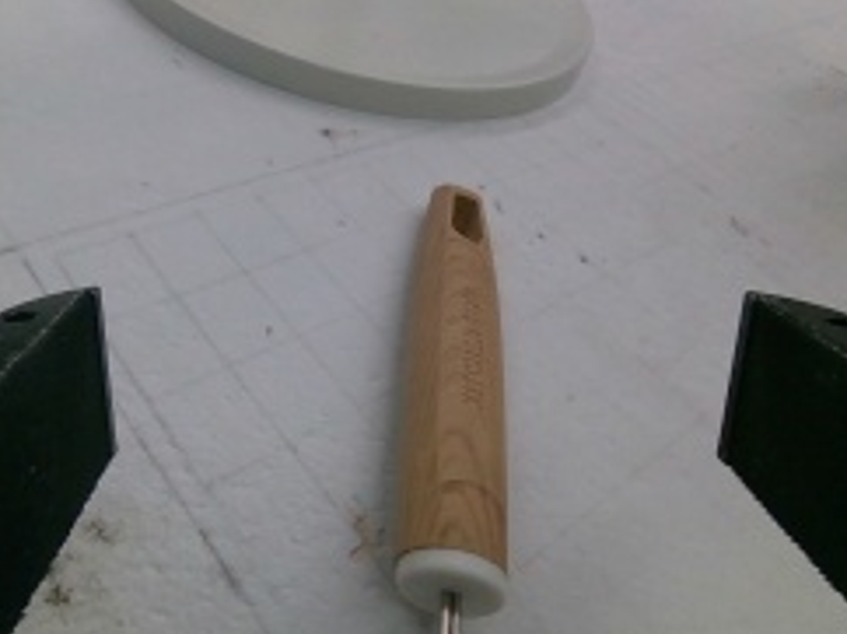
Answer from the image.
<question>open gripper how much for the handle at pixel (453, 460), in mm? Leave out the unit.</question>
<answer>20</answer>
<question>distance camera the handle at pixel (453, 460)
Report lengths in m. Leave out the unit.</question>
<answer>0.145</answer>
